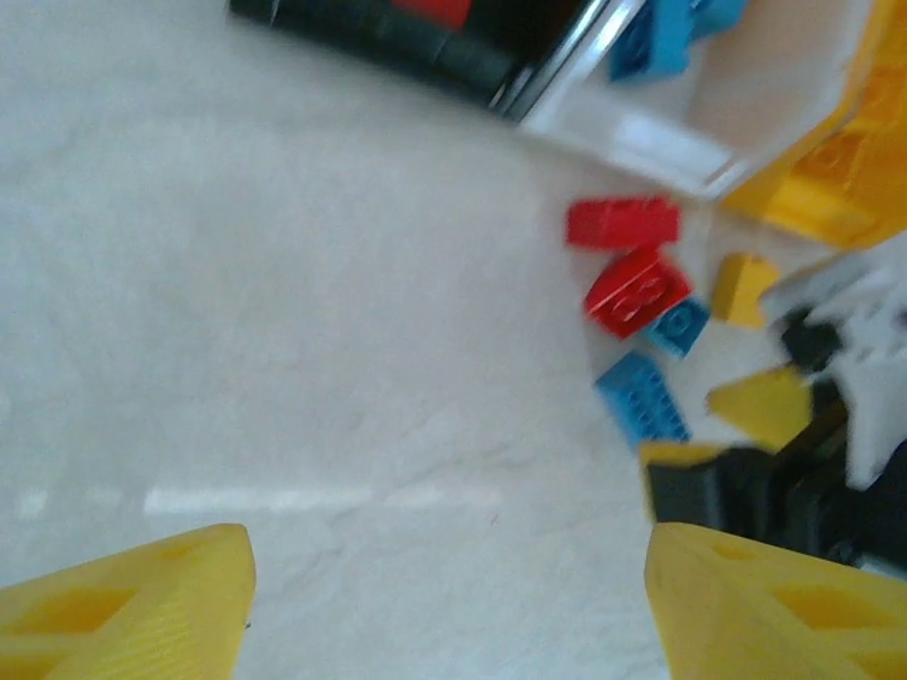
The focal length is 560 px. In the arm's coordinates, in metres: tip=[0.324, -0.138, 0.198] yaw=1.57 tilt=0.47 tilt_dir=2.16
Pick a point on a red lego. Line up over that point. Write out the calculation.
Red lego: pixel (644, 284)
Going straight down, the gripper lands at: (293, 348)
Error right in the image ≈ 0.175 m
Error up in the image ≈ 0.025 m
Image right, in the arm's axes = (cos(yaw), sin(yaw)) = (cos(1.57), sin(1.57)) = (0.001, 1.000)
Image up, in the arm's axes = (-sin(yaw), cos(yaw)) = (-1.000, 0.001)
Move = error right × image right + error up × image up = 0.175 × (0.001, 1.000) + 0.025 × (-1.000, 0.001) = (-0.025, 0.175) m
Target = tip + move = (0.324, -0.138) + (-0.025, 0.175) = (0.299, 0.037) m
Distance to move = √((-0.025)² + 0.175²) = 0.177 m
Lined up before the move (within 0.02 m)? 0.177 ≥ 0.02, so no
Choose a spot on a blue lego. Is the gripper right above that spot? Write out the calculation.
Blue lego: pixel (634, 390)
Going straight down, the gripper lands at: (293, 348)
Error right in the image ≈ 0.179 m
Error up in the image ≈ -0.035 m
Image right, in the arm's axes = (cos(yaw), sin(yaw)) = (cos(1.57), sin(1.57)) = (0.001, 1.000)
Image up, in the arm's axes = (-sin(yaw), cos(yaw)) = (-1.000, 0.001)
Move = error right × image right + error up × image up = 0.179 × (0.001, 1.000) + (-0.035) × (-1.000, 0.001) = (0.035, 0.179) m
Target = tip + move = (0.324, -0.138) + (0.035, 0.179) = (0.359, 0.041) m
Distance to move = √(0.035² + 0.179²) = 0.182 m
Lined up (within 0.02 m)? 0.182 ≥ 0.02, so no
